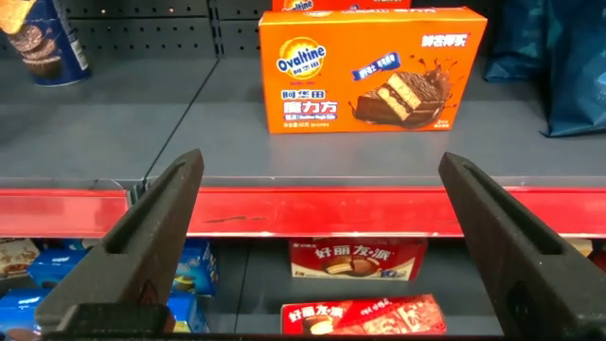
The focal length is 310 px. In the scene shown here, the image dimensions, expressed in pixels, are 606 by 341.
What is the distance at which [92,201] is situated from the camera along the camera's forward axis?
255 mm

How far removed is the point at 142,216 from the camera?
8.9 cm

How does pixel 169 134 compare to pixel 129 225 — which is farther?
pixel 169 134

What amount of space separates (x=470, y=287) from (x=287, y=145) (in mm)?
568

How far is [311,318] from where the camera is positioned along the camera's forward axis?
479mm

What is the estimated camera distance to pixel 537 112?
0.34 m

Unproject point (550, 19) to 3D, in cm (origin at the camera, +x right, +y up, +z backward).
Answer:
(28.0, 17.1, -34.5)

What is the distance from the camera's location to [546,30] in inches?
14.01

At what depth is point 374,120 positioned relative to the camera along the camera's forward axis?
0.30m

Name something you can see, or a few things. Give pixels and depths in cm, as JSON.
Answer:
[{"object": "dark blue bag", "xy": [559, 57], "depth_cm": 32.2}]

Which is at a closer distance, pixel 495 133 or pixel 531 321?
pixel 531 321

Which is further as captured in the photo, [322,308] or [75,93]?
[322,308]

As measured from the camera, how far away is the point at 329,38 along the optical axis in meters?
0.25

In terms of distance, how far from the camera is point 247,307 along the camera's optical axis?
23.98 inches

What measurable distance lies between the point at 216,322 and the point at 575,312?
622mm

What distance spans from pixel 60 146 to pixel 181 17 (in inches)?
10.10

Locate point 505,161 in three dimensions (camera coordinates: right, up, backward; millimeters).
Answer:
(177, 8, -267)

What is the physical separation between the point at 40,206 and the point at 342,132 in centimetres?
27.2
